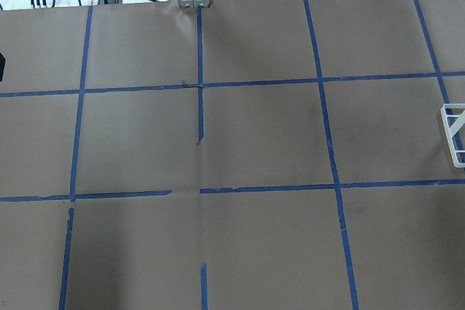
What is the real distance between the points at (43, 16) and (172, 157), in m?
0.481
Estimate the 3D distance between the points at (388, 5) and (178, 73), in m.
0.483
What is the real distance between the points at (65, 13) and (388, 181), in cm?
78.3
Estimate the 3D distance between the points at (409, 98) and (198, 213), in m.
0.477
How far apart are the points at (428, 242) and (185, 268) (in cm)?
42.1
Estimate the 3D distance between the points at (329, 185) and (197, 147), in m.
0.255
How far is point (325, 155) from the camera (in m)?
0.900
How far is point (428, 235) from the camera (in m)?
0.828
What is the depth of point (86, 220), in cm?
87.1
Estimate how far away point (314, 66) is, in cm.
98.6
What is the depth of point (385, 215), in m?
0.844
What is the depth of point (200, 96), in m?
0.972
